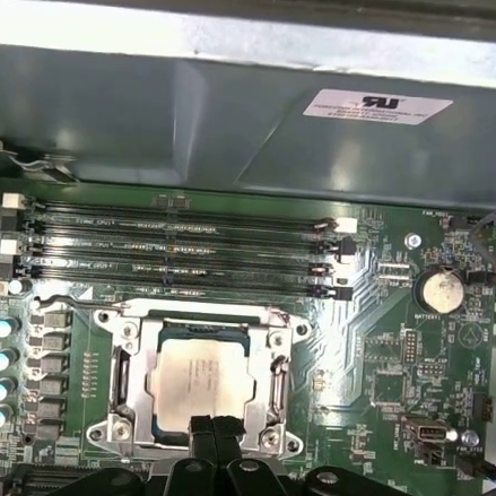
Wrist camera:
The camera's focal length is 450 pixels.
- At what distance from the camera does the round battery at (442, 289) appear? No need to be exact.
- approx. 0.21 metres
